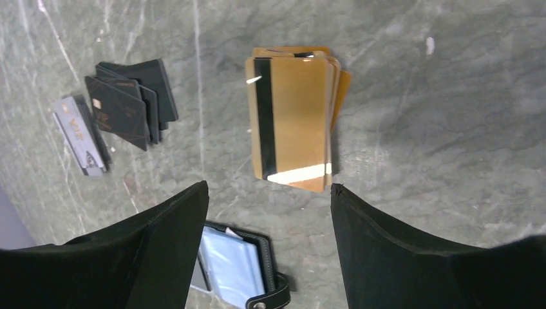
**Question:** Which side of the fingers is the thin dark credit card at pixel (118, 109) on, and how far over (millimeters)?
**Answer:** Best guess: 152 mm left.

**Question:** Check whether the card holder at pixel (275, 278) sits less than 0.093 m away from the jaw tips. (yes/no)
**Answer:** no

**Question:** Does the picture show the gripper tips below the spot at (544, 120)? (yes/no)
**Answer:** Yes.

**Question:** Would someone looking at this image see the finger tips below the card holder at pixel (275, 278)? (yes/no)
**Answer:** No.

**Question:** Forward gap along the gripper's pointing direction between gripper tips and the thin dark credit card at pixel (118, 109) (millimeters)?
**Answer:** Around 128 mm forward.

